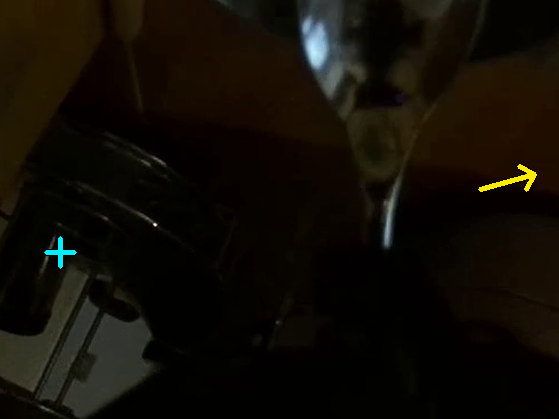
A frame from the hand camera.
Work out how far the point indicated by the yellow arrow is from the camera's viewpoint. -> ~30.3 cm.
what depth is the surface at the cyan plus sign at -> ~51.0 cm.
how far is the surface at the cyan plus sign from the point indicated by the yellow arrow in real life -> ~31.1 cm.
